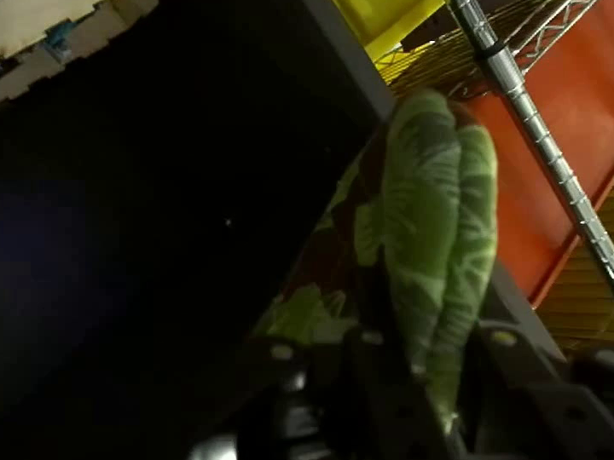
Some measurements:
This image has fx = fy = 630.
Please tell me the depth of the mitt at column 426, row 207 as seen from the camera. Approx. 130 mm
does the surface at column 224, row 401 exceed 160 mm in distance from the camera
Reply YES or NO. NO
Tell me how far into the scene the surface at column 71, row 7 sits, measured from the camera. Approx. 354 mm
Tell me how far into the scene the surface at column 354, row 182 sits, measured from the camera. Approx. 166 mm
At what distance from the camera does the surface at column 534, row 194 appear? Approx. 662 mm
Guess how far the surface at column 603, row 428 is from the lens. Approx. 94 mm
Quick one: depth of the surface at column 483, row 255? Approx. 129 mm
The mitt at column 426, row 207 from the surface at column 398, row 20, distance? Approx. 526 mm
